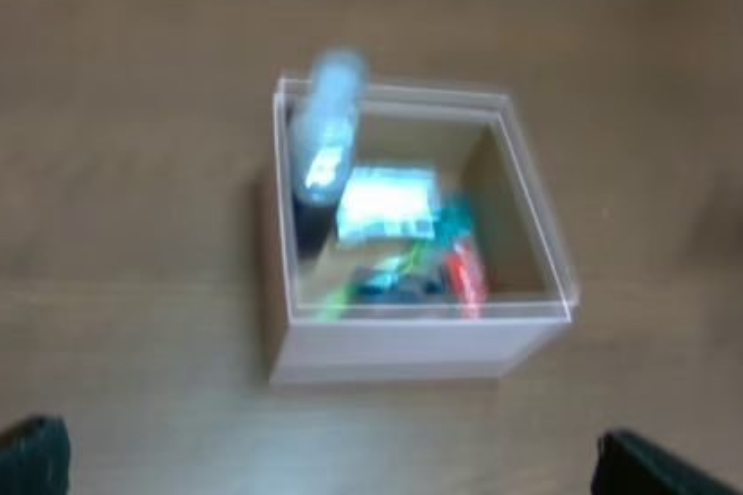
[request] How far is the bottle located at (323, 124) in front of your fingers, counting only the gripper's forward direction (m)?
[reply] 0.293
